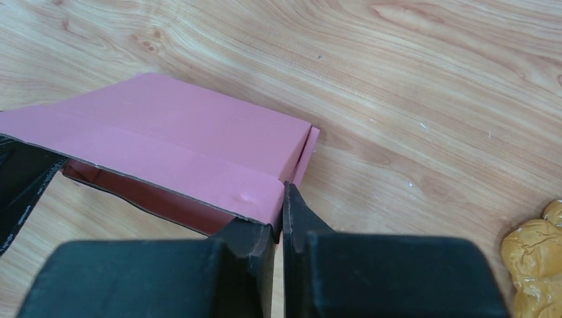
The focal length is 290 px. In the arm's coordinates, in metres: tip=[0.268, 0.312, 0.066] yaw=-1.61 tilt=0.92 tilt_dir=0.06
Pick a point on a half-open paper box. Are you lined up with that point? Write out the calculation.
Half-open paper box: pixel (188, 150)
Going straight down, the gripper lands at: (266, 191)
Error right in the picture ≈ -0.027 m
Error up in the picture ≈ 0.020 m
Picture right, in the arm's axes = (cos(yaw), sin(yaw)) = (cos(-1.61), sin(-1.61)) = (-0.039, -0.999)
Picture up, in the arm's axes = (-sin(yaw), cos(yaw)) = (0.999, -0.039)
Move = error right · picture right + error up · picture up = -0.027 · (-0.039, -0.999) + 0.020 · (0.999, -0.039) = (0.021, 0.026) m
Goal = tip + move = (0.268, 0.312) + (0.021, 0.026) = (0.289, 0.338) m
Distance to move = √(0.021² + 0.026²) = 0.033 m
Lined up (within 0.02 m)? 0.033 ≥ 0.02, so no
